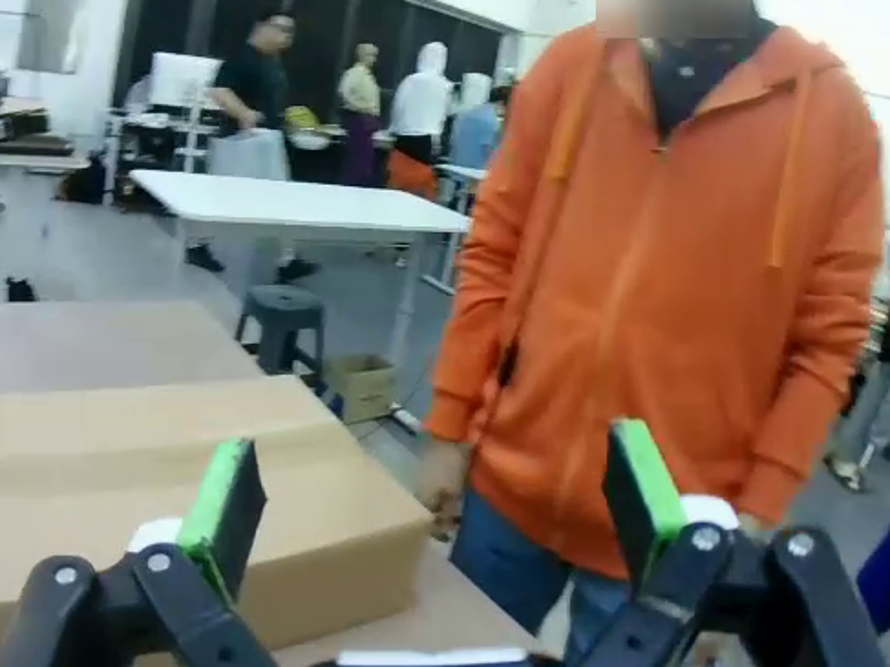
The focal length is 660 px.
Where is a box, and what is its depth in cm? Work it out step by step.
Position in the image: (362, 379)
Opposite edges: (360, 357), (360, 421)
Apparent size = 421 - 357 = 64 px
Real size ≈ 24.3 cm
Depth = focal length · real size / apparent size = 660 · 24.3 / 64 = 250.6 cm
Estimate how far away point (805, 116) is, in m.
0.464
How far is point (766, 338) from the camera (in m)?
0.498
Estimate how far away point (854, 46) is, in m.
3.309
